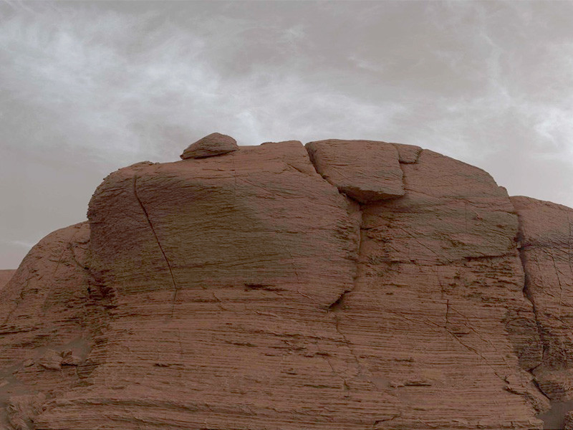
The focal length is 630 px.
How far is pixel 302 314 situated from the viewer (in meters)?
11.1

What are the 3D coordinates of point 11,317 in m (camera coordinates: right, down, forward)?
(-6.12, 2.27, 14.04)

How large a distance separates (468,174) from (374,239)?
2.87 meters

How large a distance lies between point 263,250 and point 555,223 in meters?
6.97

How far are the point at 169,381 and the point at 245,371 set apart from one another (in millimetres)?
1248

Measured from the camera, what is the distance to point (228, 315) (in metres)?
11.0

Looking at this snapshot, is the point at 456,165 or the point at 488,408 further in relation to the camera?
the point at 456,165

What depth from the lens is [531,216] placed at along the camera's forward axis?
1371cm

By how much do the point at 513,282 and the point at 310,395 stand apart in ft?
17.0

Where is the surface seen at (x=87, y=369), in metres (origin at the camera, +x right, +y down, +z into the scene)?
(-3.66, 2.84, 11.62)

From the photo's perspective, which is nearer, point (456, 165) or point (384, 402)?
point (384, 402)

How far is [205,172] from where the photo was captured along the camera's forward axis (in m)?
12.0

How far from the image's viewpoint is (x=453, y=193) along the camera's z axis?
13.2 m

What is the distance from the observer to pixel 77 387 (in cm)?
1105

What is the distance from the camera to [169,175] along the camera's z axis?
39.4 ft

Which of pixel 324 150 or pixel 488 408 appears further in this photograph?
pixel 324 150

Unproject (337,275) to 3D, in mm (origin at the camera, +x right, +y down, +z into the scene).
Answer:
(944, 1115, 11641)

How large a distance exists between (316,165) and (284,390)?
4706mm

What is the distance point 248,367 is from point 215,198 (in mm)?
3165

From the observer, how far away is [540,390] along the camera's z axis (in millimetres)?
12461

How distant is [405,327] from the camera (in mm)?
11609
